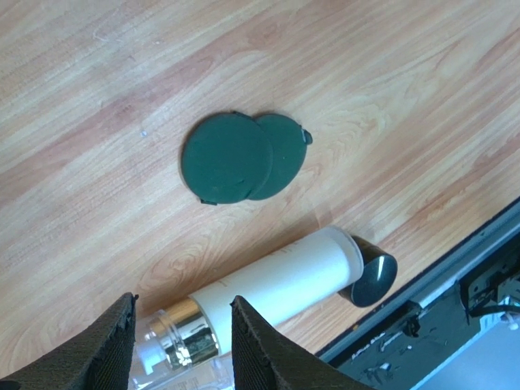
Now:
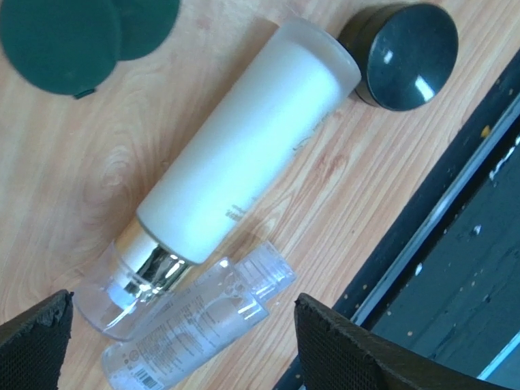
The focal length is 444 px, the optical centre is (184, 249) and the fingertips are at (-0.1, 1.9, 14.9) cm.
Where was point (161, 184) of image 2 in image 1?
[223, 288]
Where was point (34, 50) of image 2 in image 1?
[207, 162]
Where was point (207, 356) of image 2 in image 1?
out of view
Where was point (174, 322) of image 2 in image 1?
out of view
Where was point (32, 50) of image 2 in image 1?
[205, 161]
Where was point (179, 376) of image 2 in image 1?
out of view
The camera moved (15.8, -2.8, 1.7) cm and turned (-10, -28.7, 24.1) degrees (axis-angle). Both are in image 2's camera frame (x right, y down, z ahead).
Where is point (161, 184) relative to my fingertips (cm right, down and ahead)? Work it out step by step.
Match in image 1: (223, 288)
Lens distortion: small
With the camera's turn undone = (223, 288) rotated by (10, 28.7, -24.1) degrees = (472, 134)
Disparity in x = 472 - 161 = 311 px
Pixels from centre = 472 - 184 = 288 px
Depth = (focal length * move right - pixels from centre * move ahead) / disparity = (444 * 15.8 - 288 * 1.7) / 311 = (7015.2 - 489.6) / 311 = 6525.6 / 311 = 21.0 cm
Right of the camera = (x - centre x) * depth / focal length = (161 - 184) * 21.0 / 444 = -1.1 cm
Down from the camera = (y - centre y) * depth / focal length = (184 - 249) * 21.0 / 444 = -3.1 cm
Offset = (right, down, depth) - fingertips = (-1.1, -3.1, 21.0) - (-0.1, 1.9, 14.9) = (-1.0, -5.0, 6.1) cm
Between the fingers? no
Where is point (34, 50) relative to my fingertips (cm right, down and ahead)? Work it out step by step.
Match in image 1: (207, 162)
Lens distortion: small
With the camera's turn undone = (207, 162) rotated by (10, 28.7, -24.1) degrees = (391, 3)
Disparity in x = 391 - 34 = 357 px
Pixels from centre = 391 - 184 = 207 px
Depth = (focal length * move right - pixels from centre * move ahead) / disparity = (444 * 15.8 - 207 * 1.7) / 357 = (7015.2 - 351.9) / 357 = 6663.3 / 357 = 18.7 cm
Right of the camera = (x - centre x) * depth / focal length = (34 - 184) * 18.7 / 444 = -6.3 cm
Down from the camera = (y - centre y) * depth / focal length = (50 - 249) * 18.7 / 444 = -8.4 cm
Offset = (right, down, depth) - fingertips = (-6.3, -8.4, 18.7) - (-0.1, 1.9, 14.9) = (-6.2, -10.3, 3.8) cm
Between the fingers? no
